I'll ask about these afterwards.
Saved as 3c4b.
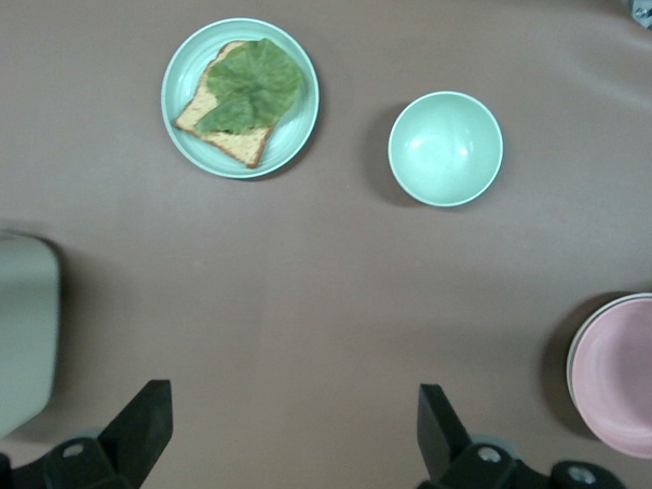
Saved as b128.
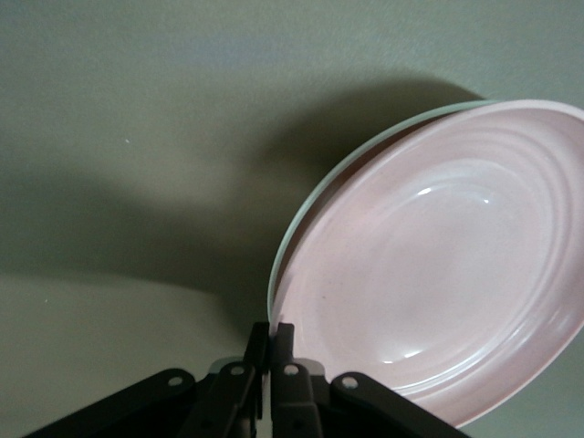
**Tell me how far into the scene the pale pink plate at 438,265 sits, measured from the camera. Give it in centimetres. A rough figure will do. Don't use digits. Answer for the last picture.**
eighteen centimetres

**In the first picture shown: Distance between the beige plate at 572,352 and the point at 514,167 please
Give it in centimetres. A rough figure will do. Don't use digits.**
twenty-five centimetres

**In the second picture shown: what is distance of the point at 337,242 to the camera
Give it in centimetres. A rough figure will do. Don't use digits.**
sixteen centimetres

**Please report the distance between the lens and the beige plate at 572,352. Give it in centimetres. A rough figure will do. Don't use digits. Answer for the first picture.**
fifty-three centimetres

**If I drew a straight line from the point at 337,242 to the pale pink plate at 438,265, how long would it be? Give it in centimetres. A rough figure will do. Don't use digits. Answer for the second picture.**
six centimetres

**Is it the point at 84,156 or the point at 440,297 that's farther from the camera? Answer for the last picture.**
the point at 440,297

